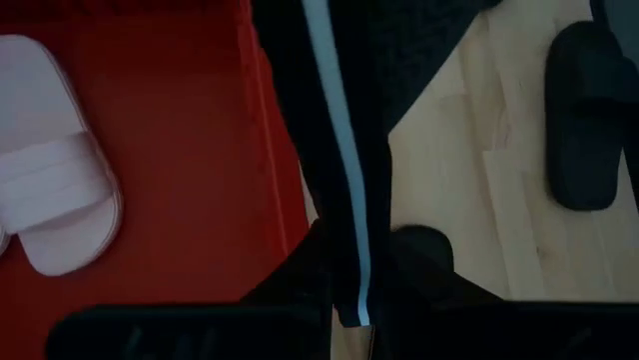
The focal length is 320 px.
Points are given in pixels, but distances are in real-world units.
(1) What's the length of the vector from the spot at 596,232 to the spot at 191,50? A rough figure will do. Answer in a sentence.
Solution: The estimated distance from the spot at 191,50 to the spot at 596,232 is 56 cm.
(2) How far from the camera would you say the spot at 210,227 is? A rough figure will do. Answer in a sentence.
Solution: The distance between the lens and the spot at 210,227 is 37 cm.
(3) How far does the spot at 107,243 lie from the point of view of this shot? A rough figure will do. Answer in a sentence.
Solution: The camera is separated from the spot at 107,243 by 34 cm.
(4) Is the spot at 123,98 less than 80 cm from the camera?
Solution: Yes.
